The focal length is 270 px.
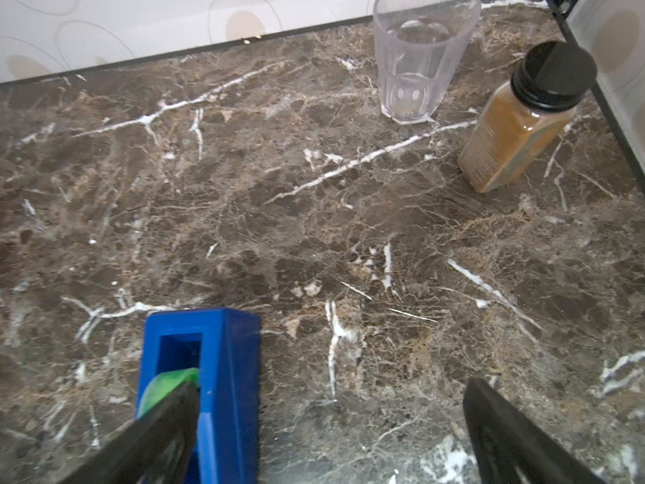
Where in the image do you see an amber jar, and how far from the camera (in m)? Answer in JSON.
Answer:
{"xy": [517, 126], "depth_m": 0.182}

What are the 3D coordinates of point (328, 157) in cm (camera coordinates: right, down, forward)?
(0.7, -8.5, 29.0)

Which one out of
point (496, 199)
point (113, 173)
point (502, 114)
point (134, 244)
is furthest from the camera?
point (113, 173)

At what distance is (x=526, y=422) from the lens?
0.07 m

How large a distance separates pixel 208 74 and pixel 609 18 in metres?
0.49

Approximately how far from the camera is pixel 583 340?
0.21 meters

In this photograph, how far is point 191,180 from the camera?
0.998 feet

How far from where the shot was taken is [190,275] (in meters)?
0.27

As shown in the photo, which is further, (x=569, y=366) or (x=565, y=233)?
(x=565, y=233)

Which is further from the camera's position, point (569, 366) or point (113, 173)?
point (113, 173)

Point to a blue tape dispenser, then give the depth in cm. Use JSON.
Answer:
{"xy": [216, 378], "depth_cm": 17.7}

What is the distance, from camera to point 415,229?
0.25 meters

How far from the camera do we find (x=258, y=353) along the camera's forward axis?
23.2 centimetres

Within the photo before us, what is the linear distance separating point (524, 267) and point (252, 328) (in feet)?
0.77

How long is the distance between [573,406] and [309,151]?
0.993 feet

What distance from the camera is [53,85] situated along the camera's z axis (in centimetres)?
38.3

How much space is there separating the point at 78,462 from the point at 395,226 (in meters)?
0.33

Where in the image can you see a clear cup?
[421,59]

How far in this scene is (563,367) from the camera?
7.98 inches

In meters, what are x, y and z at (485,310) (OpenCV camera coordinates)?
(0.136, 0.054, 0.223)
